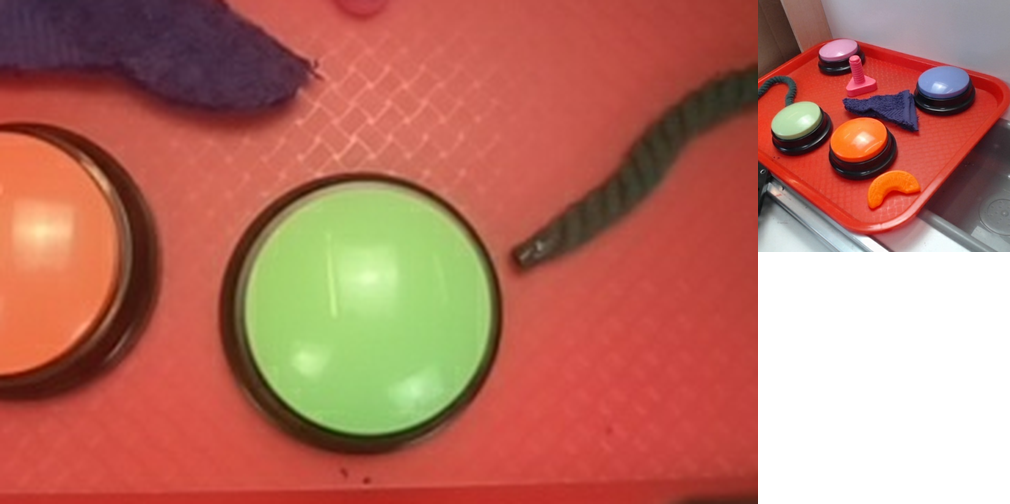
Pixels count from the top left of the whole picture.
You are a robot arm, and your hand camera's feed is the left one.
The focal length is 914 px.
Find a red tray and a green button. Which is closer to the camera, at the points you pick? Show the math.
Red tray: at (619, 436), depth ~ 30.2 cm
Green button: at (367, 309), depth ~ 27.1 cm
Compare the depths: 27.1 < 30.2
Answer: green button
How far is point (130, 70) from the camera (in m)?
0.298
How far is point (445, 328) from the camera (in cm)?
27.3
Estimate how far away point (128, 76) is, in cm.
30.1
